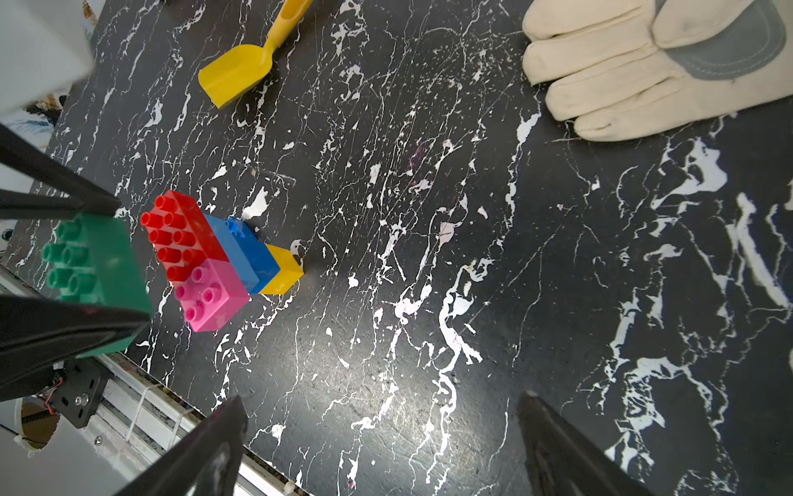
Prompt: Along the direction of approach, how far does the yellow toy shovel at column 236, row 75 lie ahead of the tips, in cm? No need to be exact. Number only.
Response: 32

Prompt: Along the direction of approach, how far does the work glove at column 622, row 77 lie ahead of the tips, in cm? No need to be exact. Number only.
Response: 19

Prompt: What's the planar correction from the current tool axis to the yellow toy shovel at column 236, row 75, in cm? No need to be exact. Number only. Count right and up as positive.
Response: (-18, 12)

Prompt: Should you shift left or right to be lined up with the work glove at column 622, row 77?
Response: right

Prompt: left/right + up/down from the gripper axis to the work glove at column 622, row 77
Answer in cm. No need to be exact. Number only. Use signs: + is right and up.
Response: (18, 10)

